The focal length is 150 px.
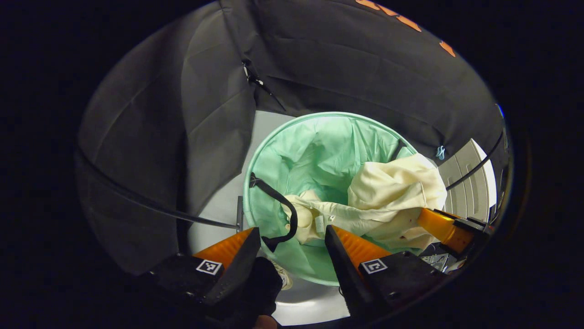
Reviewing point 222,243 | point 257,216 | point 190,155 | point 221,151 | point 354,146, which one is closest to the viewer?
point 222,243

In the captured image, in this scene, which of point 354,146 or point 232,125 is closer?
point 354,146

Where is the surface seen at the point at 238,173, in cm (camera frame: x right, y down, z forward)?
(-29.6, 4.3, 78.1)

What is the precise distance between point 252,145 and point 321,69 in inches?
26.35

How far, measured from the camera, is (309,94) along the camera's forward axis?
83.4 centimetres

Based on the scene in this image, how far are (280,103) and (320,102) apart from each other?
284mm

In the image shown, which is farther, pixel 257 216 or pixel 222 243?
pixel 257 216

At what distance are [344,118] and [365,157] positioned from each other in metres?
0.143

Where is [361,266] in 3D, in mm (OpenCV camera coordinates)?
(45, 72, 64)

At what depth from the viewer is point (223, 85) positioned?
604 mm

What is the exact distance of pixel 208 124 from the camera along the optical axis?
1.997 ft

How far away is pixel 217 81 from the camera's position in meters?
0.560

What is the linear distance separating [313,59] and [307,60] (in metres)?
0.035

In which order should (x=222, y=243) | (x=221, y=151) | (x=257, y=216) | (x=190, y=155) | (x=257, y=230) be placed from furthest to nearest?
(x=221, y=151) → (x=190, y=155) → (x=257, y=216) → (x=257, y=230) → (x=222, y=243)

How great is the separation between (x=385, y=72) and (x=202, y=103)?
3.259ft

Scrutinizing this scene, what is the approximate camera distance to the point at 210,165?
65.0cm

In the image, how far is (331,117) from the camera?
13.12 inches

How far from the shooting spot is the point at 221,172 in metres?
0.704

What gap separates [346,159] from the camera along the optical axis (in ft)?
1.372

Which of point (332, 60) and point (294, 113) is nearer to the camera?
point (332, 60)

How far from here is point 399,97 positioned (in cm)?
60.3

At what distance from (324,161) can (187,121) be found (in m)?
0.606

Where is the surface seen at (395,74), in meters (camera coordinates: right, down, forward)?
(0.590, -0.590, 0.499)
